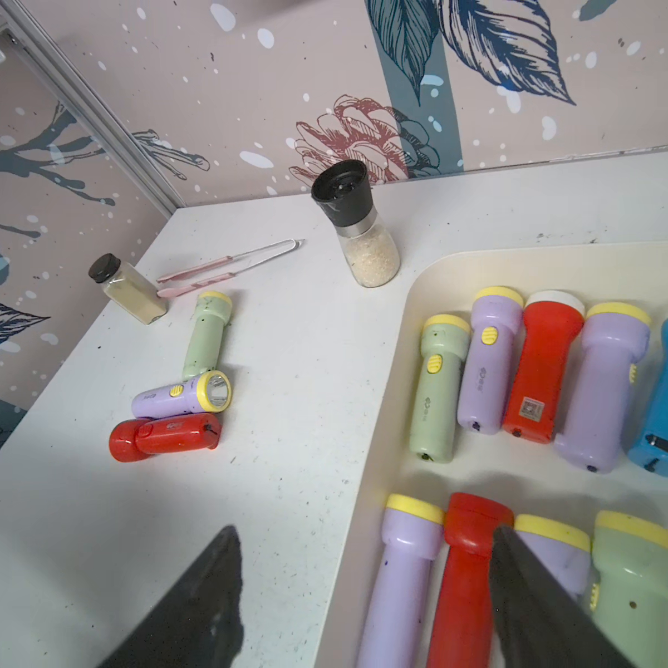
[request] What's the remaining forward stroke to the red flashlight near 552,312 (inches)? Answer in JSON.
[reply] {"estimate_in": 8.9}
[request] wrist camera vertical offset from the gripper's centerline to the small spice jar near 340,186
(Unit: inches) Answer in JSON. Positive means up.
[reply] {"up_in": 1.5}
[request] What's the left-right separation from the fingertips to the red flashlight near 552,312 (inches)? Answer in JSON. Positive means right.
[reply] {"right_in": 6.1}
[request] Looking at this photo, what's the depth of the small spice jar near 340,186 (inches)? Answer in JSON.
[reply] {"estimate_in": 15.4}
